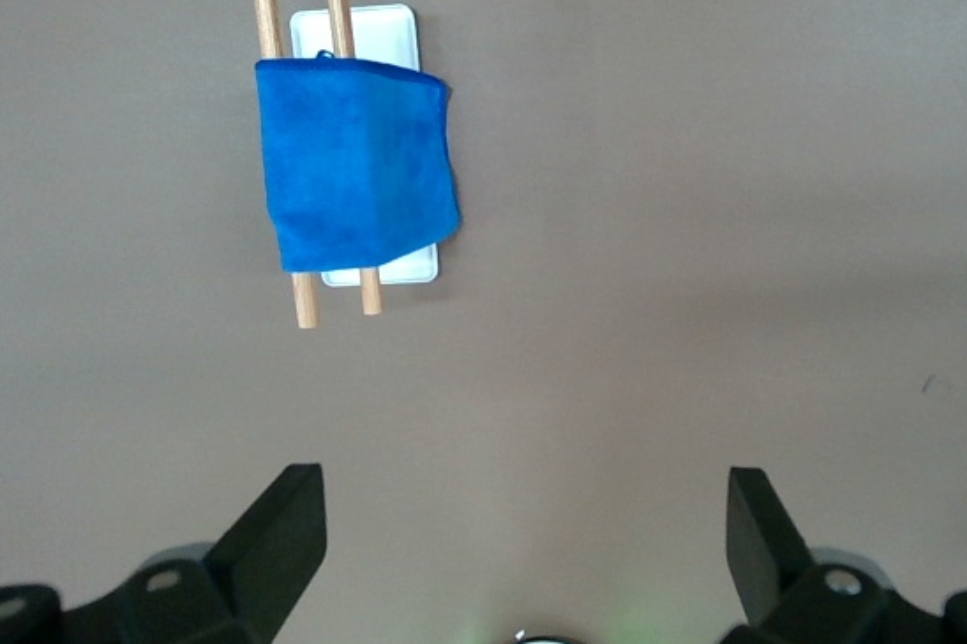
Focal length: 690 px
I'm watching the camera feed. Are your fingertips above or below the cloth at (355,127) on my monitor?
Below.
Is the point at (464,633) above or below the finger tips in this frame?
Below.
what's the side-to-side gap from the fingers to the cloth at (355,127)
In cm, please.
Left by 14.4cm.
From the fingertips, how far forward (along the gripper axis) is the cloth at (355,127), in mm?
336mm.
